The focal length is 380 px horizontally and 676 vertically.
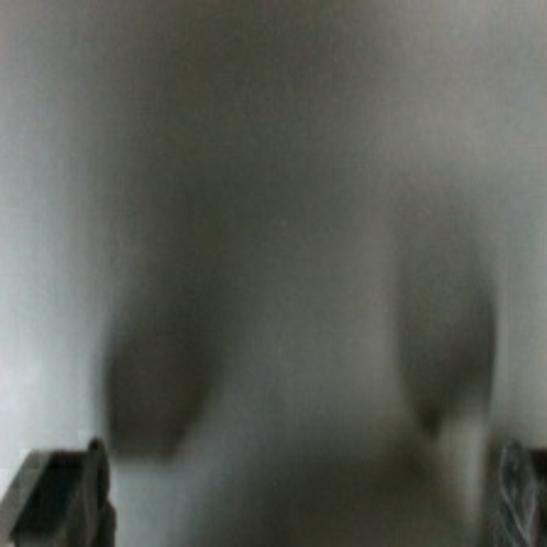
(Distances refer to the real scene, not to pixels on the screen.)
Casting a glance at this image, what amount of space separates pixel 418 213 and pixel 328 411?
3.3 centimetres

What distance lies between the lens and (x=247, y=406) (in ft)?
0.302

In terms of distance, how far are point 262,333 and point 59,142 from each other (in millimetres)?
48

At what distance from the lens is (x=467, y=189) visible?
8.6 centimetres

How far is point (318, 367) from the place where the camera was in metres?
0.091

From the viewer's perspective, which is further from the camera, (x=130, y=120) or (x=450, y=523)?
(x=450, y=523)

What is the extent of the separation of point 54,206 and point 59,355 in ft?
0.064

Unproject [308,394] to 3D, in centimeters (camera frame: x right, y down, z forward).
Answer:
(0.8, 1.7, 9.2)

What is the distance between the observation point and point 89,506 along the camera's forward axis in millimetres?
71

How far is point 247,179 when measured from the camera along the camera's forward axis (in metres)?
0.083

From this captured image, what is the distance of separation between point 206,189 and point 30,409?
0.166ft

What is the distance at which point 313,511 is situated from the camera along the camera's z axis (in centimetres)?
9.8

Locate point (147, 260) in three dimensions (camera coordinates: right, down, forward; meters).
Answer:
(-0.028, -0.001, 0.085)

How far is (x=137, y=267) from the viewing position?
0.279ft

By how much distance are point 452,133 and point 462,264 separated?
1.7 centimetres

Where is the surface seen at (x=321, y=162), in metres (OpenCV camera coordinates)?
(0.009, -0.013, 0.083)

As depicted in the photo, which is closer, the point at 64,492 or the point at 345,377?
the point at 64,492

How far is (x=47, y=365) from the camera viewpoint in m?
0.088

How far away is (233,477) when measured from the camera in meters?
0.095

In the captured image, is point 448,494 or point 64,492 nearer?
point 64,492
